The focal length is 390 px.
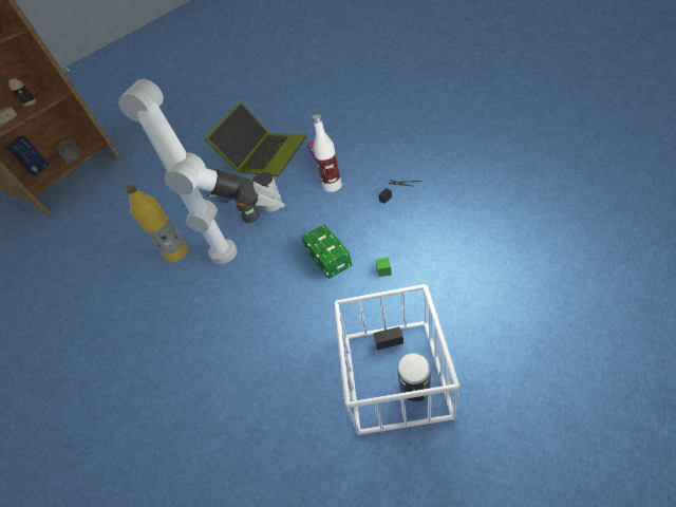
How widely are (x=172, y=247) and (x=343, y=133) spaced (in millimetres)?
923

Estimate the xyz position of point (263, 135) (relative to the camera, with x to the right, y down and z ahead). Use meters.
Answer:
(-0.361, -0.571, 1.873)

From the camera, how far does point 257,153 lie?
1792 mm

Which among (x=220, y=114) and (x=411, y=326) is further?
(x=220, y=114)

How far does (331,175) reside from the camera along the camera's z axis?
57.86 inches

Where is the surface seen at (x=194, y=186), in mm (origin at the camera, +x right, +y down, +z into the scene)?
(-356, -167, 960)

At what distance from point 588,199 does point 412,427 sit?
0.947m

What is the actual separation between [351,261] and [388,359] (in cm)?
34.7

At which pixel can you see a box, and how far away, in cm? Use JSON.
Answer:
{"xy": [326, 250], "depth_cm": 121.5}

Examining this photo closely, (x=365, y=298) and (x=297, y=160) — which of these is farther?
(x=297, y=160)

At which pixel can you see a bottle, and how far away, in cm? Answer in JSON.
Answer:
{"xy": [325, 157], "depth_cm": 141.0}

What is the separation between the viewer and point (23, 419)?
1081 millimetres

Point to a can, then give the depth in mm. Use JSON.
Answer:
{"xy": [413, 374], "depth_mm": 860}

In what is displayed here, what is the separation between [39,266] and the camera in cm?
153.0

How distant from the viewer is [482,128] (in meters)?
1.636

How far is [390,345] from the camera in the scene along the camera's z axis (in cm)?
103.0

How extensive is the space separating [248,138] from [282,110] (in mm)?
369

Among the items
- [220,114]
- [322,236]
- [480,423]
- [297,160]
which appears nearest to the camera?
[480,423]

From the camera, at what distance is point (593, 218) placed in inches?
47.60

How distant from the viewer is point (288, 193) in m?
1.565
